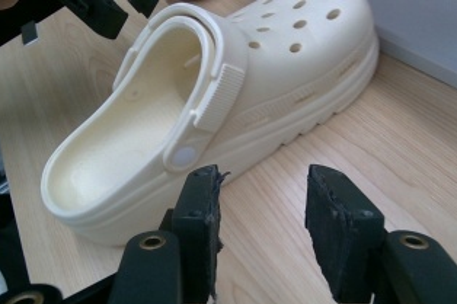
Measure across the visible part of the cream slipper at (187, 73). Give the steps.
Actual size: about 11.4 cm
Opposite edges: (153, 19), (247, 168)
Size in the image = sqrt((247 - 153)^2 + (168 - 19)^2) = 176 px
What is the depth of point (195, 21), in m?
0.17
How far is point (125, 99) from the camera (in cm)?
22.6
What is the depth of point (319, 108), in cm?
22.5
